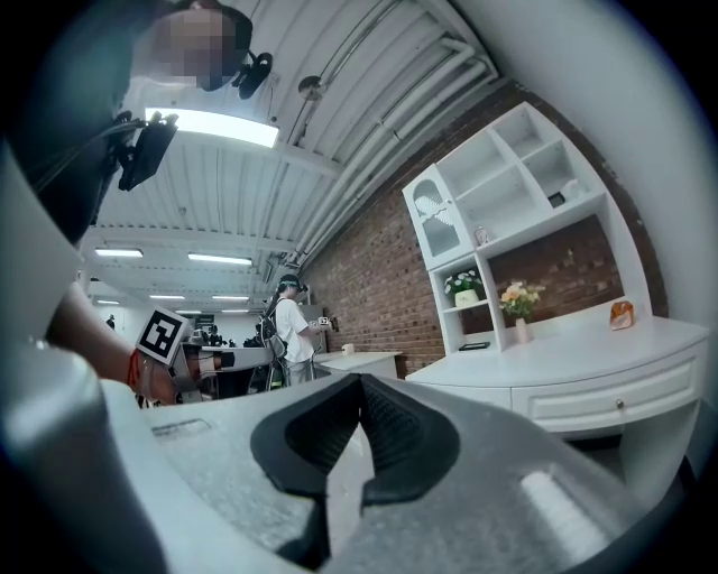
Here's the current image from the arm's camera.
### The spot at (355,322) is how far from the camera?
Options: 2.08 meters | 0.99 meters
2.08 meters

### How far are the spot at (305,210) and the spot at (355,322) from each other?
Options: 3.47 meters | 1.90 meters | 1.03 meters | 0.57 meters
1.90 meters

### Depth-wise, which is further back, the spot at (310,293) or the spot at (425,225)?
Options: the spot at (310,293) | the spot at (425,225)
the spot at (310,293)

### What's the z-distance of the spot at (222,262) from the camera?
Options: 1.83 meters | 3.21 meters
3.21 meters

